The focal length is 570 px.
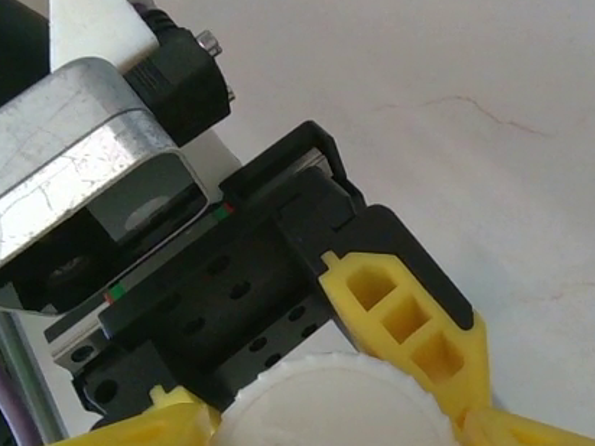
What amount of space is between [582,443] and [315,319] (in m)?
0.125

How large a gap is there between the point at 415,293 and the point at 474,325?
17 millimetres

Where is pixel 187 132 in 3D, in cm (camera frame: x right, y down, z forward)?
(-2.4, -2.0, 12.5)

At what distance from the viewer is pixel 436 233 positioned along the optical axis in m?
0.378

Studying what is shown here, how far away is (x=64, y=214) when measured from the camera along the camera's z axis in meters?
0.095

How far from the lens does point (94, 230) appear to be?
10.9 centimetres

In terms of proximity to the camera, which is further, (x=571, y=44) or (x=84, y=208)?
(x=571, y=44)

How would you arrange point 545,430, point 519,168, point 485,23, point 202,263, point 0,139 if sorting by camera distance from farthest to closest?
point 485,23 → point 519,168 → point 202,263 → point 0,139 → point 545,430

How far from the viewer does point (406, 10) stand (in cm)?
44.8

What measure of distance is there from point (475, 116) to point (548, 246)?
0.107m

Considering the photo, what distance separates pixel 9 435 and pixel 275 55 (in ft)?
1.287

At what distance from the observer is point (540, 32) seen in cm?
38.9

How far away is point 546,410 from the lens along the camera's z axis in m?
0.314

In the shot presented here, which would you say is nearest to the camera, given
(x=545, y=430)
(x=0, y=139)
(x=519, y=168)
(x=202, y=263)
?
(x=545, y=430)

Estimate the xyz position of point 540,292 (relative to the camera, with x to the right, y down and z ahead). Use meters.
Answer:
(0.148, 0.042, 0.335)

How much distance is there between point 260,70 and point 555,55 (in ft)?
0.795

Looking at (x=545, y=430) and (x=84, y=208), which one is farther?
(x=84, y=208)

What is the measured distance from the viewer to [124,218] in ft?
0.367

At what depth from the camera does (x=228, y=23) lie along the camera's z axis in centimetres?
53.9

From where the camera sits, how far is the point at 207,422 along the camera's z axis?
3.67 inches

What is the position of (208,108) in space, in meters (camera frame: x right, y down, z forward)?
(-0.019, -0.024, 0.123)

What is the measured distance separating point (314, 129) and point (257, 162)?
20 mm

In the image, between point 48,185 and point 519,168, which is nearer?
point 48,185
